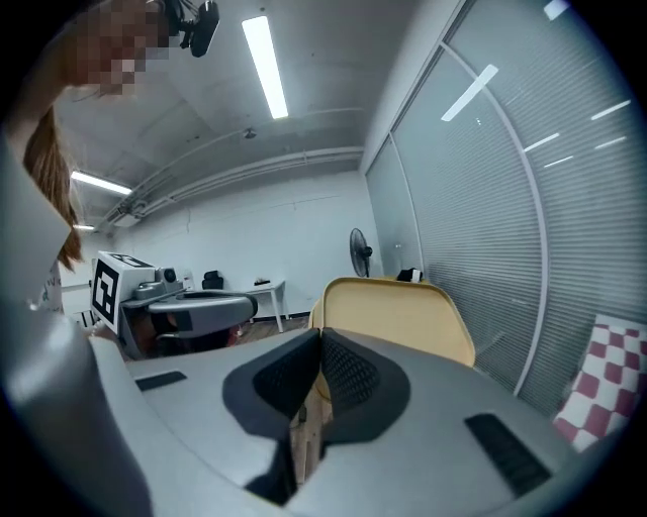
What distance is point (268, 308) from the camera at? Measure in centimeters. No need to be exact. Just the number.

271

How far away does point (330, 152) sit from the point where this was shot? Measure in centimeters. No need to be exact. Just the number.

215

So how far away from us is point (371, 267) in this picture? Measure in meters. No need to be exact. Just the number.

2.54

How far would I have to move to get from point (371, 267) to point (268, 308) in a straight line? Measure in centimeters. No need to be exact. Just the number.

204

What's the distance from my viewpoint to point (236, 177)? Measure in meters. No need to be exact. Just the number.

2.23

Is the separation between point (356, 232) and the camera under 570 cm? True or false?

true

